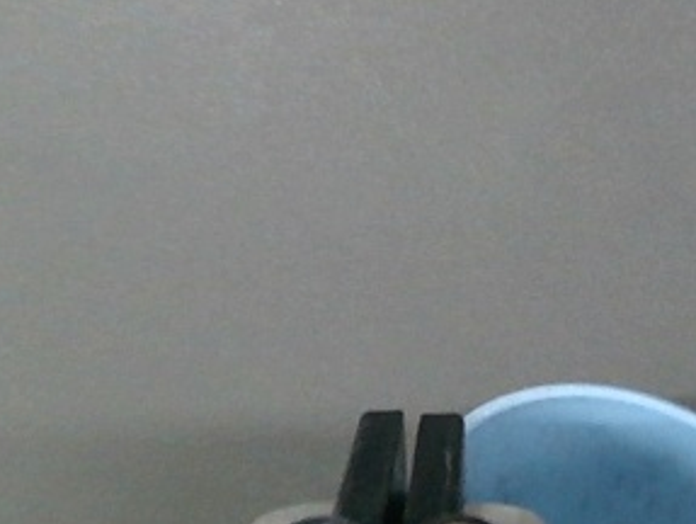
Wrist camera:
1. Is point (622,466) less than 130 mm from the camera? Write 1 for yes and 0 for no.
0
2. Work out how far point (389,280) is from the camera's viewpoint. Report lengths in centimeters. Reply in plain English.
The camera sees point (389,280) at a depth of 25 cm.
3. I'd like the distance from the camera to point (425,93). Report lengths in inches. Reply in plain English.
Point (425,93) lies at roughly 9 in from the camera.
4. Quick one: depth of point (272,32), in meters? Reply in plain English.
The z-distance from the camera to point (272,32) is 0.25 m.
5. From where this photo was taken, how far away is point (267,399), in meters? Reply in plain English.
Along the camera's viewing axis, point (267,399) is 0.27 m out.
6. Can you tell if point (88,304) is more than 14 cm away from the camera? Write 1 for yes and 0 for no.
1
